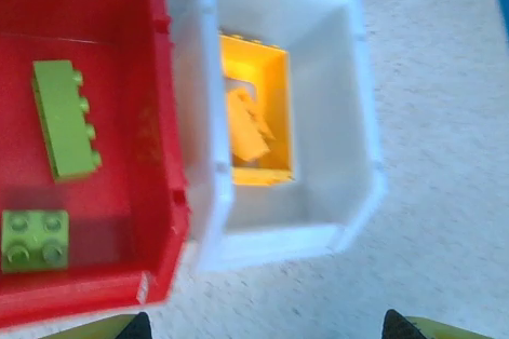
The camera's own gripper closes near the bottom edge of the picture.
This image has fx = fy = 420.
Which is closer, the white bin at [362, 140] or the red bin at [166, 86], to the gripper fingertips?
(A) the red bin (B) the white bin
(A)
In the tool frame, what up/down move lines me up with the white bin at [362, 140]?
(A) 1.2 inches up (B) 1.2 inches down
(B)
